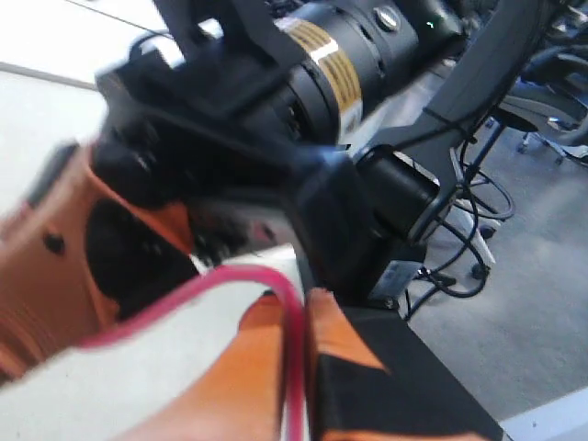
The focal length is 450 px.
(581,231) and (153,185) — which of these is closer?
(153,185)

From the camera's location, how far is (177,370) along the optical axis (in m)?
0.348

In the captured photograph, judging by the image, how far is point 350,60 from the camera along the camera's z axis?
16.7 centimetres

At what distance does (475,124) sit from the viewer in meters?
0.360

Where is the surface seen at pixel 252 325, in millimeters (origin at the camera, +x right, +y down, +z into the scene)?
(-8, 26, 94)

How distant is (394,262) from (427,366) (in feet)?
0.349

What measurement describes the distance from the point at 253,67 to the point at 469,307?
1440 mm

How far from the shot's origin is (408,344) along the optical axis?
0.425 meters

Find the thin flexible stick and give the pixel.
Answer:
(246, 274)

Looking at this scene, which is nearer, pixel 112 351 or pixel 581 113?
pixel 112 351

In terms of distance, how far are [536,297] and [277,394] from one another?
1744 mm

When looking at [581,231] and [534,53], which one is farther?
[581,231]

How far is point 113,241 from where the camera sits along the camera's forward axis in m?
0.138

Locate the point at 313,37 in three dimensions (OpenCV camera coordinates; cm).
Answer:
(0.7, -5.8, 16.2)

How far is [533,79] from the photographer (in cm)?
130.3

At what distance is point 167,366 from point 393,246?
20.8cm

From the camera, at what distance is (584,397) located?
506 millimetres

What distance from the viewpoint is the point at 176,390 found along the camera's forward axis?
33.7 centimetres
